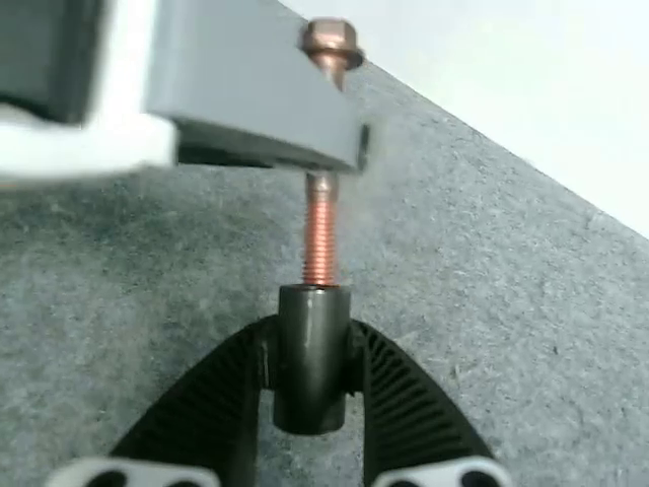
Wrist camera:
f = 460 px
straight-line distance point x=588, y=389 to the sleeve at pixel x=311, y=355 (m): 0.218
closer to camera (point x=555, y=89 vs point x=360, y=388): point x=360, y=388
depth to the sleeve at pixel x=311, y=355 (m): 0.111
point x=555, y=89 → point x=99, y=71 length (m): 0.444
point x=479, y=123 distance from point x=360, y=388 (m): 0.426
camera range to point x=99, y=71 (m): 0.060
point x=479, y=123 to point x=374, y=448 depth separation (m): 0.395
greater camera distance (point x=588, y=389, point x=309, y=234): point x=588, y=389
